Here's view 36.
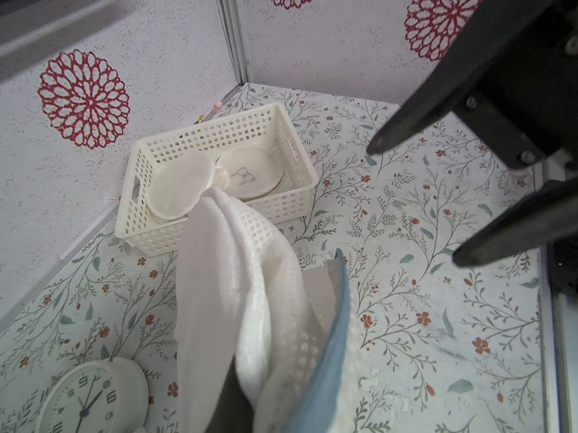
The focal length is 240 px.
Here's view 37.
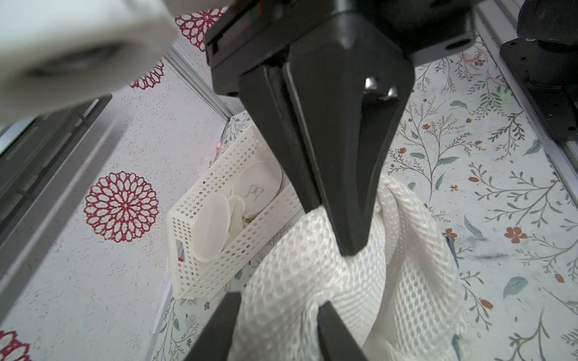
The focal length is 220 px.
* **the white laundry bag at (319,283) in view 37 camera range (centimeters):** 8
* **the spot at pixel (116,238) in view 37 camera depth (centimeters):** 50
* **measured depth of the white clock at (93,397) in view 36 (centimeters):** 27
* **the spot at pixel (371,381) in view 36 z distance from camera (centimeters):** 31
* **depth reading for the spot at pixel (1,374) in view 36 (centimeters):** 32
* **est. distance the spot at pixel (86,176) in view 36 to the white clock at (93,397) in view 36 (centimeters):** 39
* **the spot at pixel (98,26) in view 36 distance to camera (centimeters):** 41
